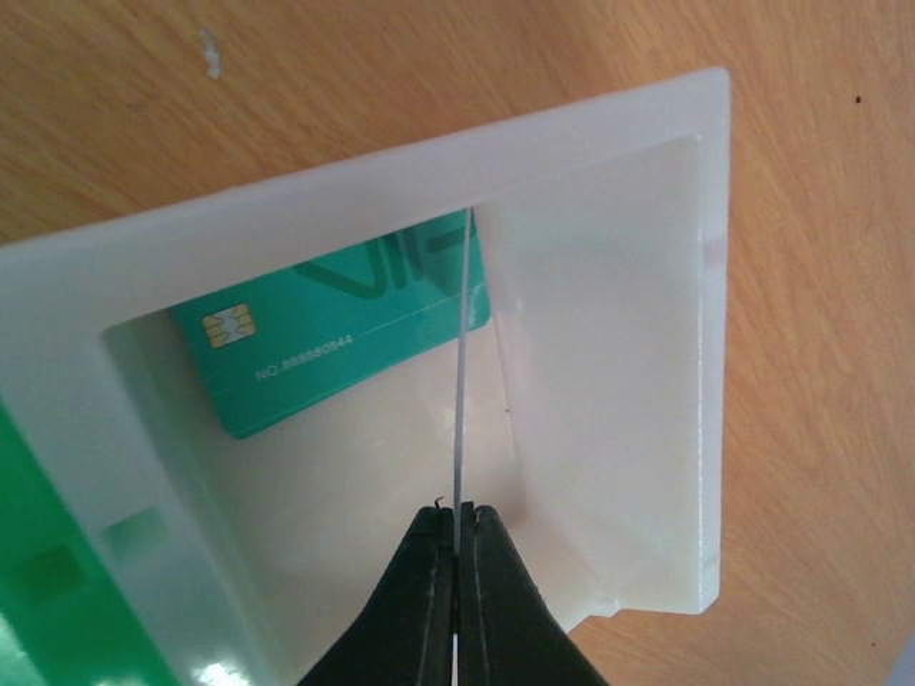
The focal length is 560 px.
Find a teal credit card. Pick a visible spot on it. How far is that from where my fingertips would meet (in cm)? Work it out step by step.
Where the fingertips would meet: pixel (456, 537), depth ~ 9.5 cm
Teal credit card: pixel (283, 339), depth ~ 14.4 cm
Forward = object depth - fingertip depth = 14.4 - 9.5 = 4.9 cm
Right of the fingertips ~ -4.4 cm
Down from the fingertips ~ -3.4 cm
Total distance = sqrt(forward**2 + right**2 + down**2) = sqrt(4.9**2 + (-4.4)**2 + (-3.4)**2) = 7.4 cm
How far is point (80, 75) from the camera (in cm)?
11.4
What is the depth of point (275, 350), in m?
0.143
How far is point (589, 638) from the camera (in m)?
0.277
